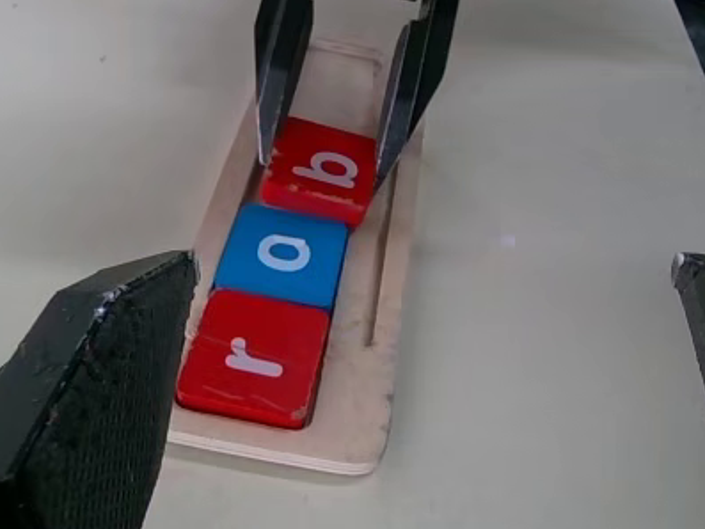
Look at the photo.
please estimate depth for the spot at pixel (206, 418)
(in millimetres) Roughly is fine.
By my estimate, the spot at pixel (206, 418) is 166 millimeters from the camera.
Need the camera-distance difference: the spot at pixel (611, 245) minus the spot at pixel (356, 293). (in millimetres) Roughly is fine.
The camera's distance to the spot at pixel (611, 245) is greater than its distance to the spot at pixel (356, 293) by 33 millimeters.
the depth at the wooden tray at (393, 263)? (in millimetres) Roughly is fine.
The estimated depth of the wooden tray at (393, 263) from the camera is 202 millimeters.
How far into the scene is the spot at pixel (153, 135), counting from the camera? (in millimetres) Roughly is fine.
In camera coordinates, the spot at pixel (153, 135) has a depth of 223 millimeters.
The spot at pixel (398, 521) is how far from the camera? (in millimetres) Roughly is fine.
Seen from the camera, the spot at pixel (398, 521) lies at a depth of 162 millimeters.
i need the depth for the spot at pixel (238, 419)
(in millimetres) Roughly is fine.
The photo places the spot at pixel (238, 419) at a depth of 167 millimeters.
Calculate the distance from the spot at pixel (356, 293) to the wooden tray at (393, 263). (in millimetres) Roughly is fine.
Straight-line distance, the spot at pixel (356, 293) to the wooden tray at (393, 263): 16 millimeters.
